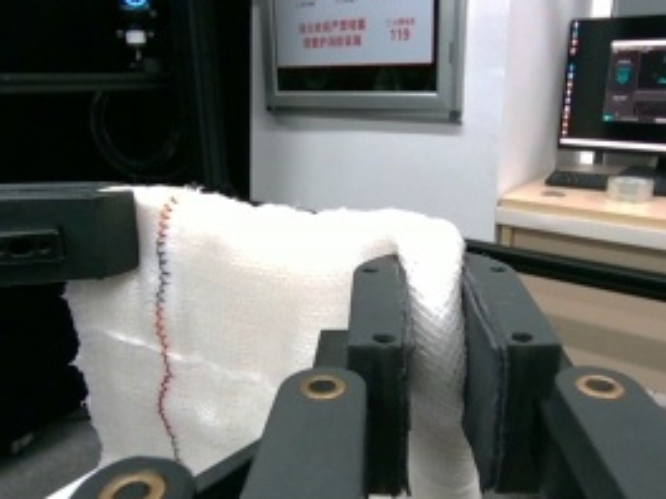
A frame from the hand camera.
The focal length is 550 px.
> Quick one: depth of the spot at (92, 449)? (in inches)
Approx. 65.0in.
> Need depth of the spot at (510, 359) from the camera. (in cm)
Approx. 7.5cm.
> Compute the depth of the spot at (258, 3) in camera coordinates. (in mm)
Approx. 1578mm.
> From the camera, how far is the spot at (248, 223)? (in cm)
Approx. 15.8cm.
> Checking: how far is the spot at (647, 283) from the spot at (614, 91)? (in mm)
Approx. 824mm.
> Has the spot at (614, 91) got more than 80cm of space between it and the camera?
Yes.
